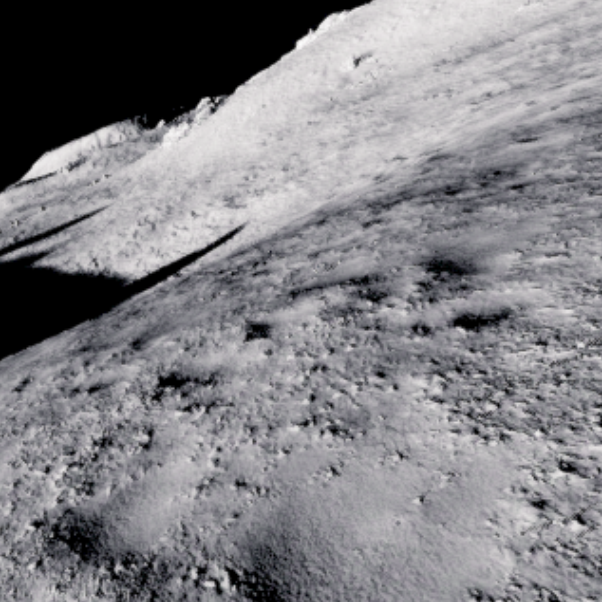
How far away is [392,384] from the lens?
14.2ft

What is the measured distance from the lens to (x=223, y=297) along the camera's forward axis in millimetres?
9256

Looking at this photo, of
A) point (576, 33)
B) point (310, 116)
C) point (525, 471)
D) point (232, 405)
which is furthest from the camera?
point (310, 116)

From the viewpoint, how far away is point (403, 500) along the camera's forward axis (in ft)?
10.5

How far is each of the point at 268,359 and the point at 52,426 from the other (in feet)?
8.05

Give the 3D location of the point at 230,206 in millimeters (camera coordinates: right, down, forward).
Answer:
(-5583, -7381, 45798)

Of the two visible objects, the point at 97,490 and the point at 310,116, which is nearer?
the point at 97,490

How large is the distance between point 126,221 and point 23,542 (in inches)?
2346

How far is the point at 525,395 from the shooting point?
3718 millimetres

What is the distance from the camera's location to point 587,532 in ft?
8.89

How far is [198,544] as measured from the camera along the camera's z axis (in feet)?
11.0

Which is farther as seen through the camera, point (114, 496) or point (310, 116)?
point (310, 116)

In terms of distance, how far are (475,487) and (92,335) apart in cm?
868

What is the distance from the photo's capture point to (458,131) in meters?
23.3

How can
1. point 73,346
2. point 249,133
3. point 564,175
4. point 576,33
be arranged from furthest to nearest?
point 249,133, point 576,33, point 73,346, point 564,175

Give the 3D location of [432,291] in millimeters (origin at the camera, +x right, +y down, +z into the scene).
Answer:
(1080, -121, 5648)

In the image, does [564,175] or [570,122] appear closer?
[564,175]

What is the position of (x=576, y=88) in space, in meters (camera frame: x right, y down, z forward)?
(7.08, -5.75, 17.20)

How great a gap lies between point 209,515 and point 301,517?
0.58 meters

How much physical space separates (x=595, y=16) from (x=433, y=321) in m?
42.6

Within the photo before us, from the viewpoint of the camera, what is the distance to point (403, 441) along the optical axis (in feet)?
12.0

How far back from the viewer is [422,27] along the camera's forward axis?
66.4 metres

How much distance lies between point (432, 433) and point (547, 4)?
194 ft
